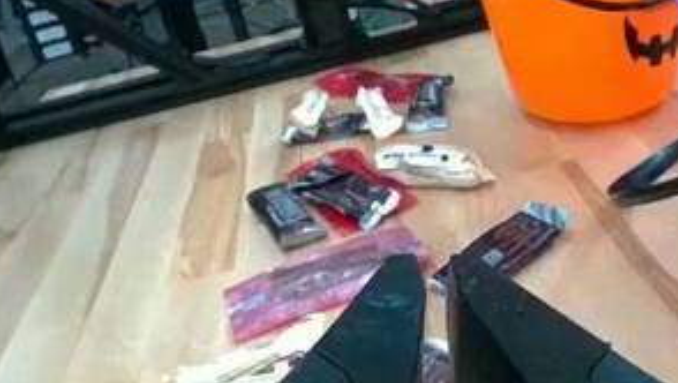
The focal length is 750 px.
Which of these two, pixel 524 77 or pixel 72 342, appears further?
pixel 524 77

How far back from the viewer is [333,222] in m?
0.47

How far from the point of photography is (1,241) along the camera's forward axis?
0.57m

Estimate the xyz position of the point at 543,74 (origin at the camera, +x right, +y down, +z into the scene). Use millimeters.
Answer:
(135, -77, 486)

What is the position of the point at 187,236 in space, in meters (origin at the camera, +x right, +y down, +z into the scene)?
(-0.099, 0.029, 0.503)

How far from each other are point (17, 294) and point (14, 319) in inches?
1.18

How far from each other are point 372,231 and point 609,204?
13.7 cm

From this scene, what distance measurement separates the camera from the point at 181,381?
0.35 metres

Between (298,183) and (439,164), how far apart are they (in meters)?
0.10

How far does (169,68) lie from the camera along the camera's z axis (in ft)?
2.43

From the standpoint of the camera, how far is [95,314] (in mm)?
448

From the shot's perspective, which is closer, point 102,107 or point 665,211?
point 665,211

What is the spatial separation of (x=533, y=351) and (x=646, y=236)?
0.33 meters

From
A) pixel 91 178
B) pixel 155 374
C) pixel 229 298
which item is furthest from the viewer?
pixel 91 178

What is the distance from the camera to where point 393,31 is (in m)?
0.73

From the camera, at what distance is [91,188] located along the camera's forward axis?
2.038ft

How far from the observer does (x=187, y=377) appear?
35.4 centimetres

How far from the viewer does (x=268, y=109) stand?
2.244ft

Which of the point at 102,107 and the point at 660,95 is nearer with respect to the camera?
the point at 660,95

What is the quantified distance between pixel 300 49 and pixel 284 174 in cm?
24.9

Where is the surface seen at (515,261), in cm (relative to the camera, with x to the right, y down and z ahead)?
(8.9, 3.5, 37.7)

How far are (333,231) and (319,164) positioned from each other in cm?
8.2

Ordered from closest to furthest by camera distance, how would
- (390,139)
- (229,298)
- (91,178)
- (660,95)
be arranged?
(229,298)
(660,95)
(390,139)
(91,178)
